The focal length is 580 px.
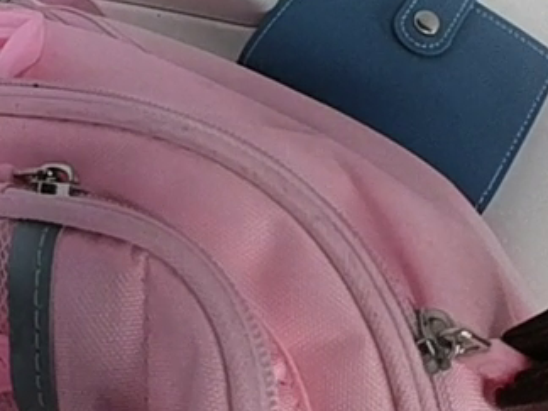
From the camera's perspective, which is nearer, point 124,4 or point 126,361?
point 126,361

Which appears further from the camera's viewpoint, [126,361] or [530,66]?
[530,66]

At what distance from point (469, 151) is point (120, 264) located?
14.1 cm

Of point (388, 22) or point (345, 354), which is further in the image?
point (388, 22)

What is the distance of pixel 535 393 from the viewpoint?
10.0 cm

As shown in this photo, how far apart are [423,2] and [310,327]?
5.97 inches

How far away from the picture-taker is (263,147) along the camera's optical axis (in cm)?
12.3

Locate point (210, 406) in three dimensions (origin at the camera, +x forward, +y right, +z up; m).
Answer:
(0.089, -0.010, -0.032)

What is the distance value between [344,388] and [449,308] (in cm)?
3.1

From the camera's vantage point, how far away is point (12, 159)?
4.76 inches

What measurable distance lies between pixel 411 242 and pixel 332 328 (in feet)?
0.102

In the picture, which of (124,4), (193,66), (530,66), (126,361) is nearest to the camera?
(126,361)

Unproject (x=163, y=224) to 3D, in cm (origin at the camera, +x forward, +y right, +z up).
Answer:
(10.5, -2.0, -0.3)

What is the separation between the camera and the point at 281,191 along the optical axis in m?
0.114

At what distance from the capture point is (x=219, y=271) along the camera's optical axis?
99 millimetres

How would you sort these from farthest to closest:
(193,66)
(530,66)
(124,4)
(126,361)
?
1. (124,4)
2. (530,66)
3. (193,66)
4. (126,361)

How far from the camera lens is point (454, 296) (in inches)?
4.75

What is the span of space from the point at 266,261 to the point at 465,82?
131 millimetres

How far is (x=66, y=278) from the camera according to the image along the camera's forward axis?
0.102m

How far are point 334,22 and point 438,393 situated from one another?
15.0 centimetres

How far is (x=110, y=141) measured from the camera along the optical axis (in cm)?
12.0

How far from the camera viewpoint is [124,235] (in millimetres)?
102

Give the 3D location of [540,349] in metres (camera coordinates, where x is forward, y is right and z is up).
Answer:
(0.105, 0.054, -0.029)
